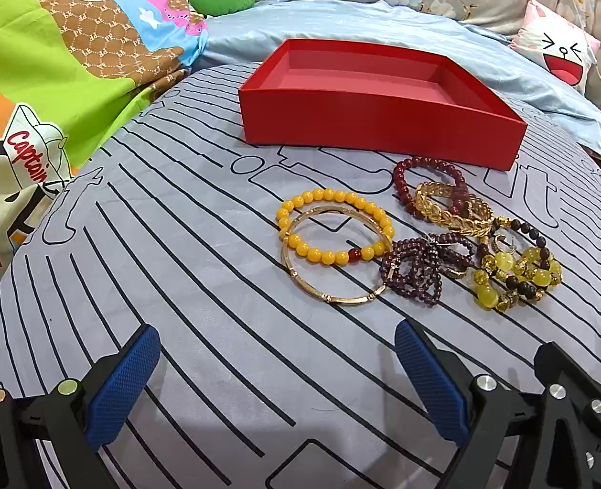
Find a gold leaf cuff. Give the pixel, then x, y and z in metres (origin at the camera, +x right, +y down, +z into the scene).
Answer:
[452, 212], at (0.098, -0.020, 0.170)

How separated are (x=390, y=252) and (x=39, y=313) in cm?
21.5

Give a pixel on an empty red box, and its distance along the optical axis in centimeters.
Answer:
(375,119), 20.2 centimeters

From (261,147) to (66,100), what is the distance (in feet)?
0.884

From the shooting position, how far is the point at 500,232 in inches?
6.75

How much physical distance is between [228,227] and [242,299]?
0.051 m

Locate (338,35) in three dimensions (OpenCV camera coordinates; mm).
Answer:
(80, -390, 447)

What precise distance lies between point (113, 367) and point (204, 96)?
0.342m

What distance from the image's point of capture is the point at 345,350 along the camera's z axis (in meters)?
0.126

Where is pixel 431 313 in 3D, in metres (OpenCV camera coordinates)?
(0.067, 0.035, 0.137)

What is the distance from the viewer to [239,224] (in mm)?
175

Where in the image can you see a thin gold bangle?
(328, 298)

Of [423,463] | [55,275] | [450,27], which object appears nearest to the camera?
[423,463]

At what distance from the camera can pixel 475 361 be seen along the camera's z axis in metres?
0.118

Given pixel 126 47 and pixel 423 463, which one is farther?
pixel 126 47

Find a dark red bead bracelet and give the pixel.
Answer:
(437, 165)

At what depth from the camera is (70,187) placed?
20.4 centimetres

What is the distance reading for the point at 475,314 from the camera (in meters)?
0.135

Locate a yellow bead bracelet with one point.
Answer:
[335, 226]

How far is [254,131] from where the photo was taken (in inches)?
8.79

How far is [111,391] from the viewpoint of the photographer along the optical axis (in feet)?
0.221

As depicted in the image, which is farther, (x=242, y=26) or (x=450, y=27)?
(x=450, y=27)
